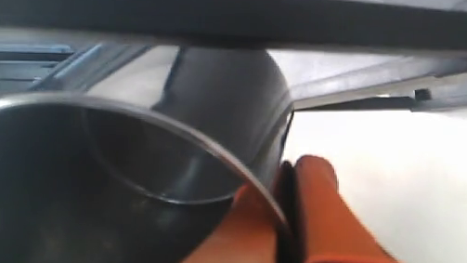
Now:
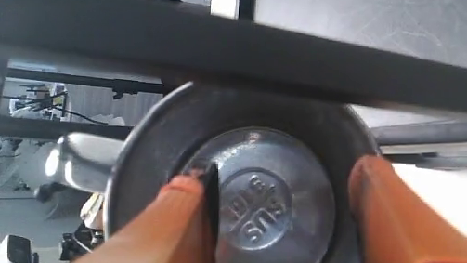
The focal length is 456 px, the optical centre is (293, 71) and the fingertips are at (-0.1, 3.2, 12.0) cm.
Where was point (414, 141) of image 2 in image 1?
[376, 84]
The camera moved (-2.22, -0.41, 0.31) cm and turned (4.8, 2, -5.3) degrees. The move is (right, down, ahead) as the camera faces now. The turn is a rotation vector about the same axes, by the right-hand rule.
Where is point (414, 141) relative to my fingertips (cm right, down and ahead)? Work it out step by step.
Same point in image 1: (376, 84)
Lens distortion: small
Without the rotation = (376, 84) rotated by (-4.8, -2, 5.3) degrees = (357, 129)
Shift in x = 357 - 414 = -57 px
Pixels from centre = 357 - 293 = 64 px
Depth = (focal length · move right - pixels from centre · move ahead) / shift = (456 · (-2.22) - 64 · 0.31) / (-57) = (-1012.32 - 19.84) / (-57) = -1032.16 / (-57) = 18.1 cm
Right of the camera = (x - centre x) · depth / focal length = (414 - 293) · 18.1 / 456 = 4.8 cm
Down from the camera = (y - centre y) · depth / focal length = (141 - 71) · 18.1 / 456 = 2.8 cm
From the fingertips = (right, down, depth) - fingertips = (4.8, 2.8, 18.1) - (-0.1, 3.2, 12.0) = (4.9, -0.4, 6.1) cm
Would closing now pinch that exact spot? no
